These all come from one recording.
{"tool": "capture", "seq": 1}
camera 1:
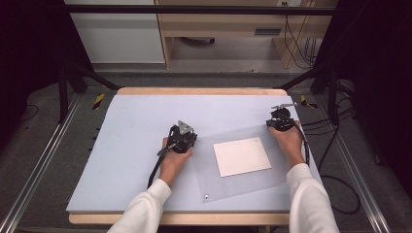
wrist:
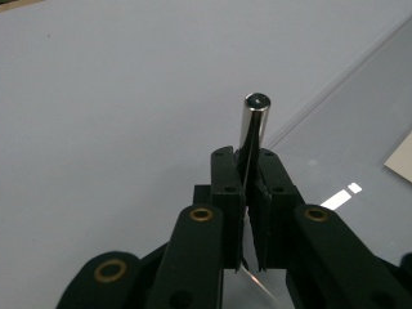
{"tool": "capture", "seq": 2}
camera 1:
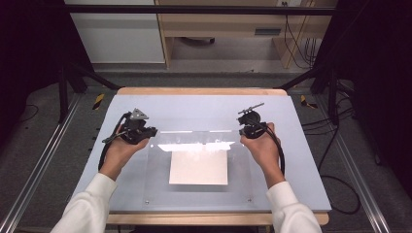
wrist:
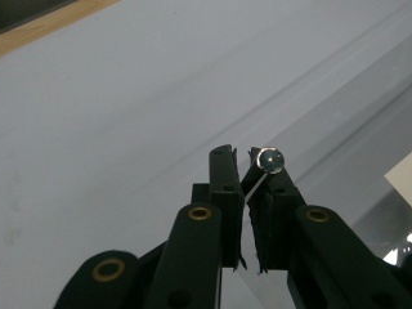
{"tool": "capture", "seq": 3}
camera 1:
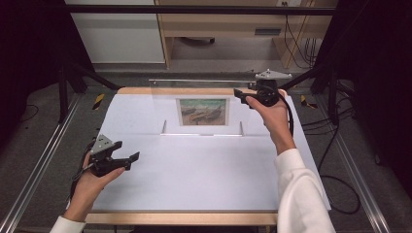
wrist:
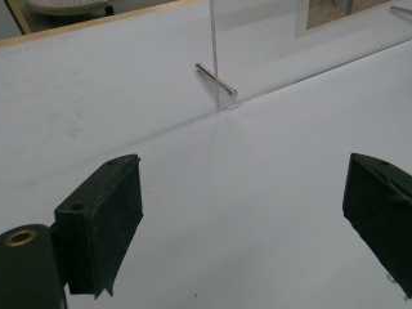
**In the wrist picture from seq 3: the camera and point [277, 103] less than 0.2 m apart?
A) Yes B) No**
B

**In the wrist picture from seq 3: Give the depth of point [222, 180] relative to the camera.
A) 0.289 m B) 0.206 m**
B

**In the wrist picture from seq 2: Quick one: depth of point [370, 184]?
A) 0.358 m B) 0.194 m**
B

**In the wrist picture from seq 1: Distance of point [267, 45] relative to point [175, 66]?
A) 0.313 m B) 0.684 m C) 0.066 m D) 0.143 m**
C

